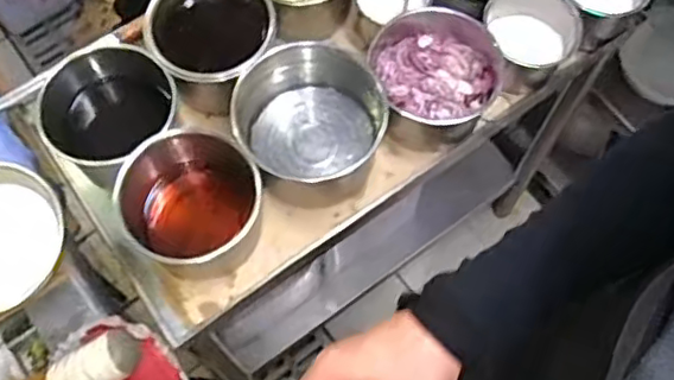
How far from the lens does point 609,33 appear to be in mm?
914

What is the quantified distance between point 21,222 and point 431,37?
0.524m

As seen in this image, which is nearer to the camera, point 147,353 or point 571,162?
point 147,353

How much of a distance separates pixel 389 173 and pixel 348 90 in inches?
4.51

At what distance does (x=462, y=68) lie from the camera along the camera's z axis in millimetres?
878

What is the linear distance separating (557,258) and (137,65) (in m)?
0.565

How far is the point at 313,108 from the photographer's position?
0.875 m

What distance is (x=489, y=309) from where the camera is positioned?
48.3 cm

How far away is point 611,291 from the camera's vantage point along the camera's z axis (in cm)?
45.9

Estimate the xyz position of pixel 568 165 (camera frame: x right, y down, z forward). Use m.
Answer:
(0.491, -0.052, 1.508)

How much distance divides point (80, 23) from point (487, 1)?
1298 millimetres

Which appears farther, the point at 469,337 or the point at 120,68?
the point at 120,68

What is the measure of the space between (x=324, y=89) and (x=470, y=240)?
887 mm

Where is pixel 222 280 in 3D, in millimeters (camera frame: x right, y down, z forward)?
(-133, 106, 830)

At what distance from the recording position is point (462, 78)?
87.3cm

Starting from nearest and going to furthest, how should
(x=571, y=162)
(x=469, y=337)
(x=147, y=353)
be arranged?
(x=469, y=337) → (x=147, y=353) → (x=571, y=162)

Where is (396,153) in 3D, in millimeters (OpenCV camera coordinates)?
(75, -45, 889)

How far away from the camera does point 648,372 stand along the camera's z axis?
372 mm

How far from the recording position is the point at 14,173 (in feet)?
2.527

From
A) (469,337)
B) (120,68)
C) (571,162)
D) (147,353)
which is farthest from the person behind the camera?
(571,162)

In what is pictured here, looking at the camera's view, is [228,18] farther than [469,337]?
Yes

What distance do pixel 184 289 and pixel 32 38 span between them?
4.168ft

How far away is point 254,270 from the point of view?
0.832 meters
